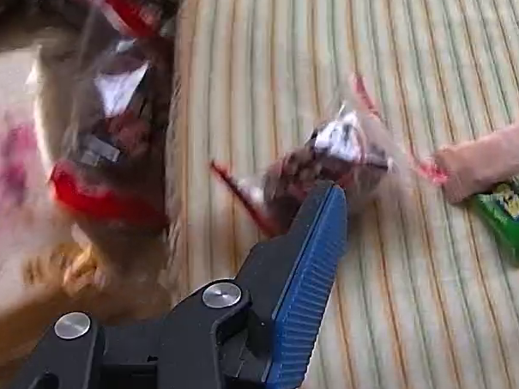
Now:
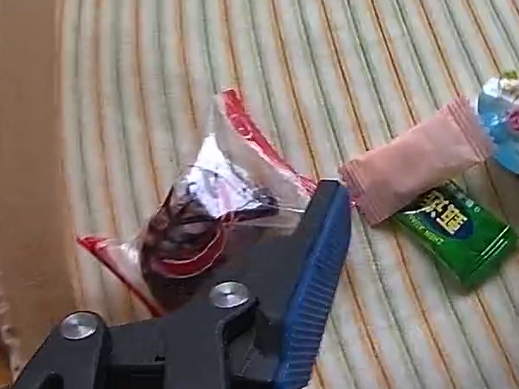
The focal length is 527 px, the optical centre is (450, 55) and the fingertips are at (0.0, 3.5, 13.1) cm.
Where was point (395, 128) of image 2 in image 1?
[478, 132]
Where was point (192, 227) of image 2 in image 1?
[331, 165]
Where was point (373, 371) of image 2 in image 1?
[436, 315]
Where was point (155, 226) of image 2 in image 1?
[297, 159]
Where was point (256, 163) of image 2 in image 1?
[374, 133]
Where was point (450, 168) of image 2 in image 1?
out of view
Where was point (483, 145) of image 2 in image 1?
out of view
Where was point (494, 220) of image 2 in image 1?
out of view
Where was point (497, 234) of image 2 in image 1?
out of view
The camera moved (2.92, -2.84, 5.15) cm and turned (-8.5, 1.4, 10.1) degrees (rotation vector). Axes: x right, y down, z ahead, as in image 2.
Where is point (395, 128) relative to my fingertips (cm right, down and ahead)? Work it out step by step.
Same point in image 1: (478, 132)
Lens distortion: small
With the camera's turn undone = (478, 132) rotated by (8.5, -1.4, -10.1) degrees = (471, 49)
Shift in y = 49 − 128 = -79 px
Pixels from centre = 49 − 55 = -6 px
Depth = (focal length × move down − pixels from centre × move ahead) / shift = (527 × (-2.84) − (-6) × 5.15) / (-79) = (-1496.68 − (-30.9)) / (-79) = -1465.78 / (-79) = 18.6 cm
Right of the camera = (x − centre x) × depth / focal length = (395 − 450) × 18.6 / 527 = -1.9 cm
Down from the camera = (y − centre y) × depth / focal length = (128 − 55) × 18.6 / 527 = 2.6 cm
Offset = (right, down, depth) − fingertips = (-1.9, 2.6, 18.6) − (0.0, 3.5, 13.1) = (-1.9, -0.9, 5.5) cm
Would closing now pinch that exact spot? no
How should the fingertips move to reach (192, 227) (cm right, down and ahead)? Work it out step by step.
Same point in image 1: (331, 165)
Lens distortion: too large to triangulate
Depth by eye ≈ 12.9 cm
Right of the camera ≈ -7.2 cm
Down from the camera ≈ 4.8 cm
Offset = (right, down, depth) − fingertips = (-7.2, 4.8, 12.9) − (0.0, 3.5, 13.1) = (-7.2, 1.3, -0.2) cm
Would closing now pinch that exact spot? no
